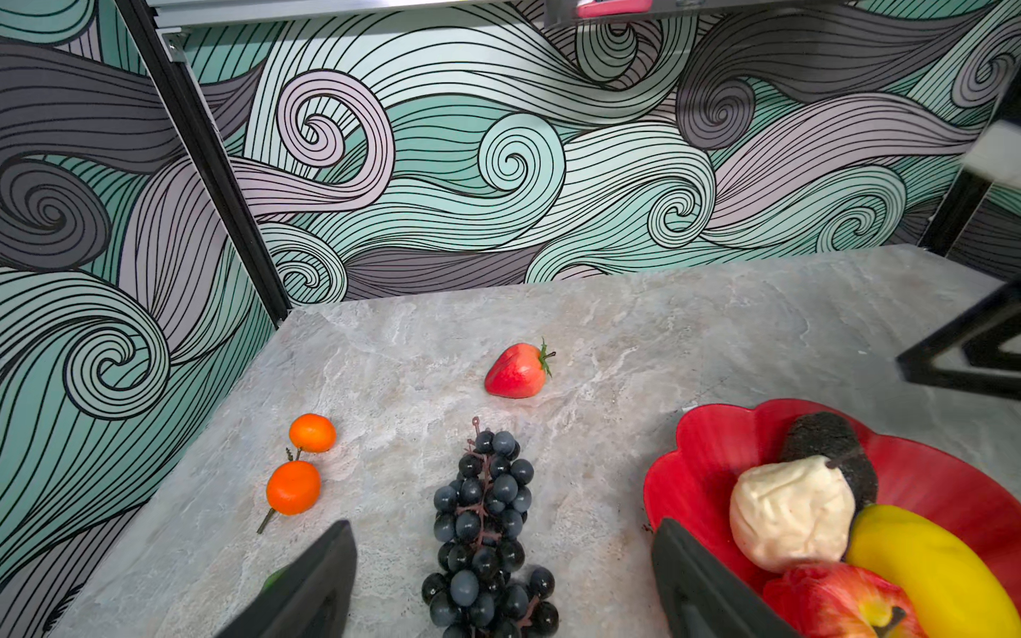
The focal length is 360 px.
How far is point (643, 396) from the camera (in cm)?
40.3
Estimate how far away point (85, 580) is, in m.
0.34
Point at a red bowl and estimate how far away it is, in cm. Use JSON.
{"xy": [728, 437], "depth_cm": 31.2}
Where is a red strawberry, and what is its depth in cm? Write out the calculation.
Pixel: (516, 379)
Endpoints: (501, 354), (542, 386)
Size in pixels = √((542 - 501)² + (386 - 354)²) = 52 px
Physical size ≈ 5.7 cm
Distance = focal length × physical size / size in pixels = 360 × 5.7 / 52 = 39.5 cm
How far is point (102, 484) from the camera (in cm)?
35.9
